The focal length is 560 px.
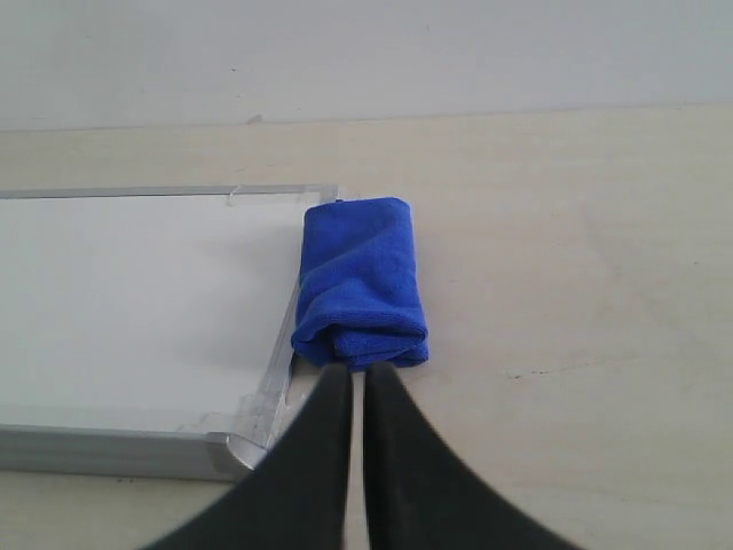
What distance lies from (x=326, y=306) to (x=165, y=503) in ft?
0.44

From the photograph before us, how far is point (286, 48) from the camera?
0.63m

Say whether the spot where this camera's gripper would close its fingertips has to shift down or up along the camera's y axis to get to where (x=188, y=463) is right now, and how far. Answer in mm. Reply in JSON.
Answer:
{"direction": "down", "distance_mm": 78}

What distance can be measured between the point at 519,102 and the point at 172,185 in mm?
390

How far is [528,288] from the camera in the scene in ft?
1.32

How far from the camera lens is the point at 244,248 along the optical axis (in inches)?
18.46

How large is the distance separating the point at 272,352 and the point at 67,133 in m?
0.50

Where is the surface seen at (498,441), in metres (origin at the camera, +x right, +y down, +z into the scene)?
(0.072, 0.102, 0.306)

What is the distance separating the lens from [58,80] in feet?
2.23

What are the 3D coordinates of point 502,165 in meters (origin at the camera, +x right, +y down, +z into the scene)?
(0.134, -0.084, 0.552)

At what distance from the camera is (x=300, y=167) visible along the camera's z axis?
22.92 inches

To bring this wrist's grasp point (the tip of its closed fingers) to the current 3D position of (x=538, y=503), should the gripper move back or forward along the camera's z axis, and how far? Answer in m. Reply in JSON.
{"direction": "forward", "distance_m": 0.157}

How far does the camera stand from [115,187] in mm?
579

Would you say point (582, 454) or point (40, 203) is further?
point (40, 203)

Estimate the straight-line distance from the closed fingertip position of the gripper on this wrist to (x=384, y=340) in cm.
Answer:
21.9

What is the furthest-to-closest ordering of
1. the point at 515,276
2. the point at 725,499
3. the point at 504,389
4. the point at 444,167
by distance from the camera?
1. the point at 444,167
2. the point at 515,276
3. the point at 504,389
4. the point at 725,499

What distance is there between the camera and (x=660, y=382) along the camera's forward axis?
32.9 centimetres

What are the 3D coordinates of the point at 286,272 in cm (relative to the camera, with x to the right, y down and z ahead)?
(-6.1, 1.6, 43.9)

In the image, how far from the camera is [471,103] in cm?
64.9

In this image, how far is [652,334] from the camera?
360 mm

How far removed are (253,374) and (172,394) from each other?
1.96 inches

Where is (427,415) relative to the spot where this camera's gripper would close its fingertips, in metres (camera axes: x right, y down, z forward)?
(0.036, 0.062, 0.204)

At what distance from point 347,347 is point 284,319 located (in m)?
0.08

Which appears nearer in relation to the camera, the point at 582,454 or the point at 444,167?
the point at 582,454

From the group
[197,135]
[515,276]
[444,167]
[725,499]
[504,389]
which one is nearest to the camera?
[725,499]

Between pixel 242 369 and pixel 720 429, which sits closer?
pixel 720 429

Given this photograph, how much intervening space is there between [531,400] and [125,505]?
0.23 meters
